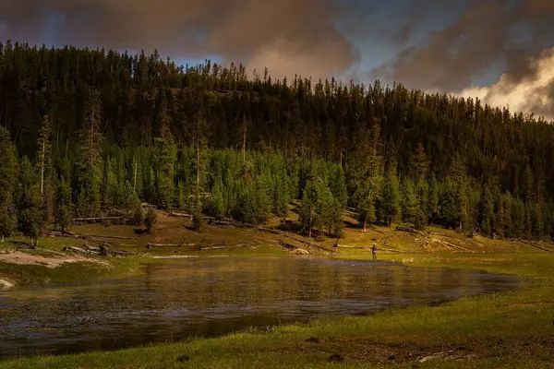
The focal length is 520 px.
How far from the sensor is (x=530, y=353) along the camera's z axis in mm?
19234

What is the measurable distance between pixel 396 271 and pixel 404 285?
18945 mm

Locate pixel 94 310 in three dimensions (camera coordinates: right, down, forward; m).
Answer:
(-12.43, 8.59, 35.53)

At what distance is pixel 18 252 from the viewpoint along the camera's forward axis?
180ft

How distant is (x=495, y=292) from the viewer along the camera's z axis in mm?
44594

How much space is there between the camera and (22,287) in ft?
155

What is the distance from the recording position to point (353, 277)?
63875 millimetres

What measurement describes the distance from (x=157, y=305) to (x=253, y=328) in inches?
463

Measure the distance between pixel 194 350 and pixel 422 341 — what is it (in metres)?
10.3

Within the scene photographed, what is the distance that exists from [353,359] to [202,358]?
19.3ft

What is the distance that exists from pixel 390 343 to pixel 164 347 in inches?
397

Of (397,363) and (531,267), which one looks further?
(531,267)

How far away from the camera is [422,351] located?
21.8m

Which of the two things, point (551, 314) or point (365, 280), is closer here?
point (551, 314)

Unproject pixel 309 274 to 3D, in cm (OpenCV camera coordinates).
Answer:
(426, 1171, 6781)

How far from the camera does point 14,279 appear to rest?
4847 centimetres

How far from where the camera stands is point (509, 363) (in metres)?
17.7

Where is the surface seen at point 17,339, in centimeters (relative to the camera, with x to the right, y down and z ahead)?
(-1311, 780, 2630)

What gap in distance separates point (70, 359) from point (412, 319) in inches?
720

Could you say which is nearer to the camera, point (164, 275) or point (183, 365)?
point (183, 365)

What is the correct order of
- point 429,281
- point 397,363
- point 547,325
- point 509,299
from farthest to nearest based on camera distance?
point 429,281
point 509,299
point 547,325
point 397,363

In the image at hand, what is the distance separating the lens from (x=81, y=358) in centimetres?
2105

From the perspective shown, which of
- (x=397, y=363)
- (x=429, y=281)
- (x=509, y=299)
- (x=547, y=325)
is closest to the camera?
(x=397, y=363)
